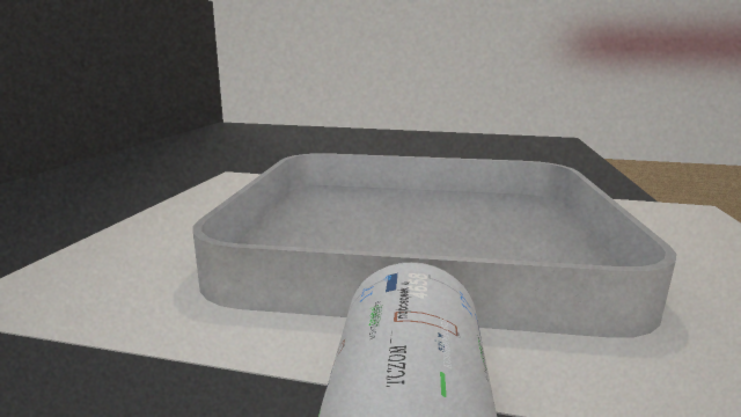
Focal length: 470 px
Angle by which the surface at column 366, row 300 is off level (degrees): 40°
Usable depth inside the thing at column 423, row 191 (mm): 39 mm
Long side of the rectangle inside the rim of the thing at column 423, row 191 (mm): 317 mm
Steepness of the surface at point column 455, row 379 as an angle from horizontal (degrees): 28°
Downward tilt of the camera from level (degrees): 19°
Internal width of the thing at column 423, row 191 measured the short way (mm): 280 mm
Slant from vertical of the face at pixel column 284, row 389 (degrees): 90°
